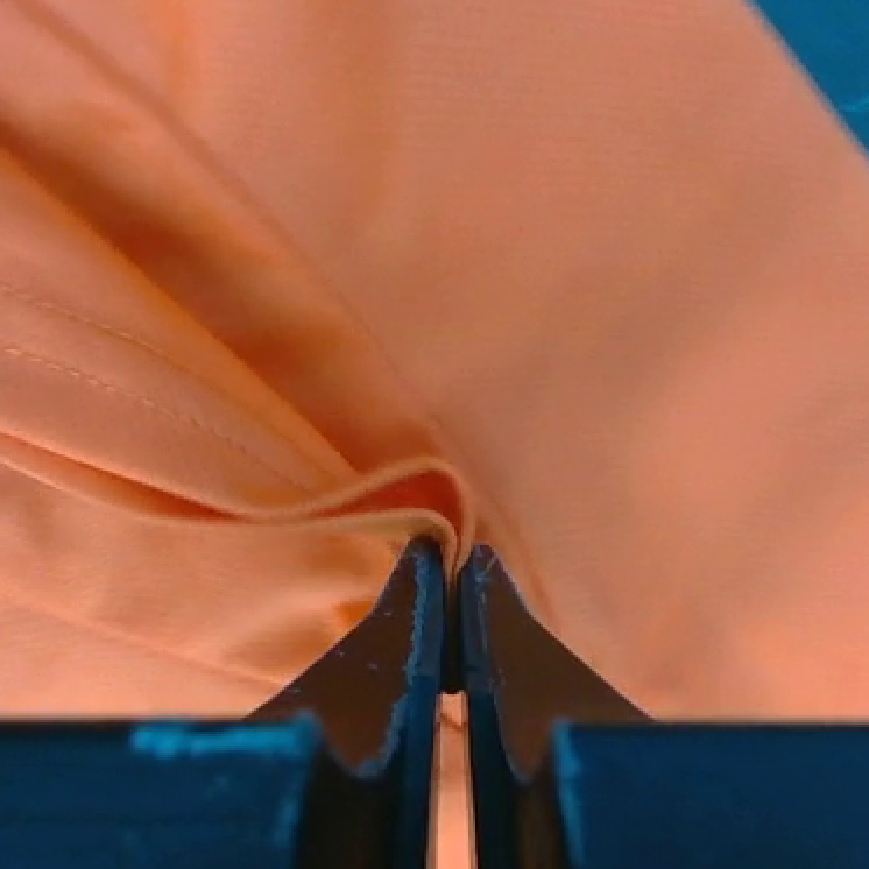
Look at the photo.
Does the orange t-shirt at (x=173, y=224) lie left or right of the jaws?
Answer: Left.
